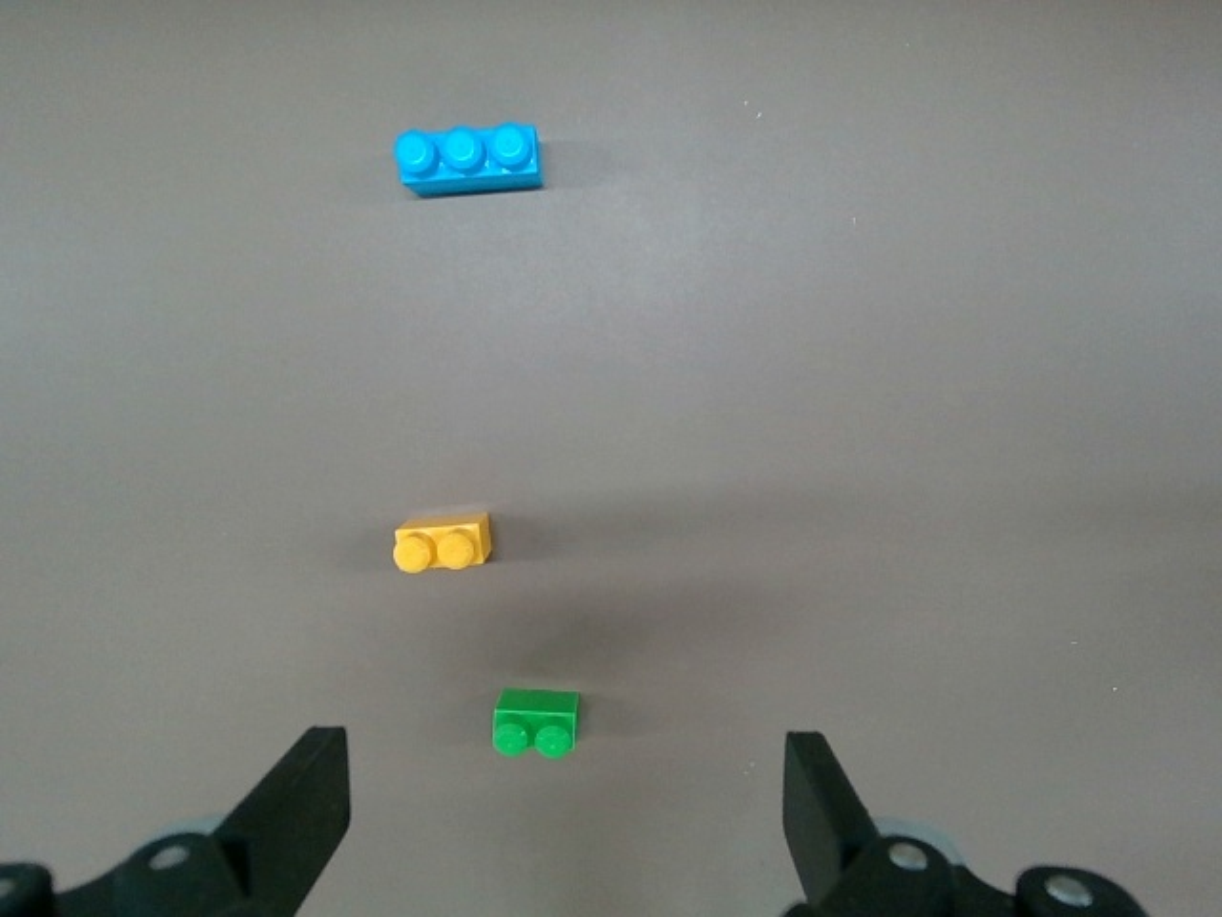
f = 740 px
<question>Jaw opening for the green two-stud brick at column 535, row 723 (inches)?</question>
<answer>I'd put it at 2.6 in.</answer>
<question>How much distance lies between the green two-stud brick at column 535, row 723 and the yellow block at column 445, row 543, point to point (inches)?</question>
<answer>Best guess: 6.1 in.</answer>
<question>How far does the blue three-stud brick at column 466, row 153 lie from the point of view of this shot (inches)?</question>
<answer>The depth is 19.5 in.</answer>
